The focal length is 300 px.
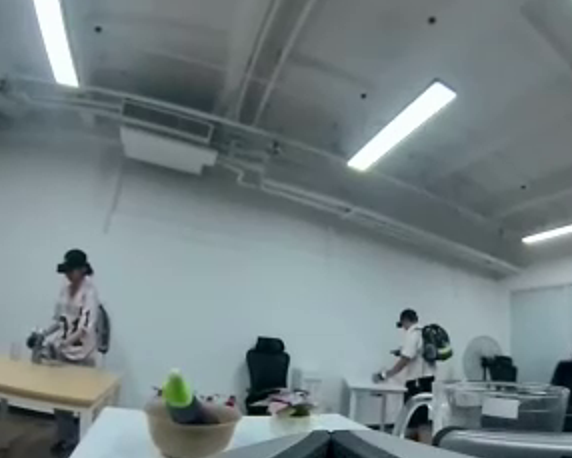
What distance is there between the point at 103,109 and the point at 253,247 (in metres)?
2.201

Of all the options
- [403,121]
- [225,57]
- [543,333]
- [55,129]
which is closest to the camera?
[403,121]

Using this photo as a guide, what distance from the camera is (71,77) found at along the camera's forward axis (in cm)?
209.4

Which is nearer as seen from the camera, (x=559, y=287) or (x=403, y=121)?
(x=403, y=121)

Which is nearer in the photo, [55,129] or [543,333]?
[55,129]

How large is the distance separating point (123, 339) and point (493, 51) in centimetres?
447.3

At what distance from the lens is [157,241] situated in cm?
327.1

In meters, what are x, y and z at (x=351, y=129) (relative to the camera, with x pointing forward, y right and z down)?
(3.557, 0.754, -1.212)

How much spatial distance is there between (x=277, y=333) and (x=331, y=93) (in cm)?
270.6

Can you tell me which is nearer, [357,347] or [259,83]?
[259,83]

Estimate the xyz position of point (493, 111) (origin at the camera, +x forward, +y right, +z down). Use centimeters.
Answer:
(282.2, 218.4, -137.3)

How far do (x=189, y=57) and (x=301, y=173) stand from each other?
1.912 m

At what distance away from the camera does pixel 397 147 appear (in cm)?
371.4

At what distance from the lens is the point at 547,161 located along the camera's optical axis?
10.632ft

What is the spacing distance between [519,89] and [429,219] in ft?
8.046

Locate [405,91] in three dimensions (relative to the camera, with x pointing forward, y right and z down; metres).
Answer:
(2.894, 1.172, -1.448)

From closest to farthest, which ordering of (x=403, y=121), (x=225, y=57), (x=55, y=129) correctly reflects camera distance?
1. (x=403, y=121)
2. (x=225, y=57)
3. (x=55, y=129)

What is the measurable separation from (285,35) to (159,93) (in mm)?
1512

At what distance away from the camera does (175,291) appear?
3.164 metres

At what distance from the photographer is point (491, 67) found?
7.747 feet

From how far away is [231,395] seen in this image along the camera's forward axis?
2.811m

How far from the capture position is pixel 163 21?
91.93 inches

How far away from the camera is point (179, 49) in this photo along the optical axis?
8.590 feet
